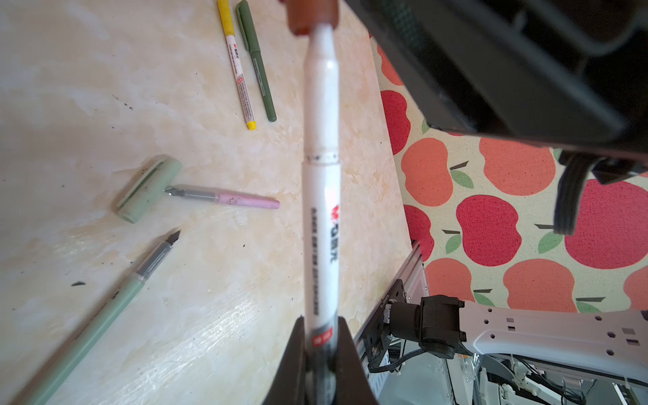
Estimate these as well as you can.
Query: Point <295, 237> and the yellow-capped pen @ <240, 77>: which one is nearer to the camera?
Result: yellow-capped pen @ <240, 77>
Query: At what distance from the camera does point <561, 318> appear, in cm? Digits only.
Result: 29.7
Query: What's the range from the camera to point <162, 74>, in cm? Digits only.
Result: 20.5
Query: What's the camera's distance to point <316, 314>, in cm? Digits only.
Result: 6.7
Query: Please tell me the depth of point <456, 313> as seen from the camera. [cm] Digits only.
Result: 38.0
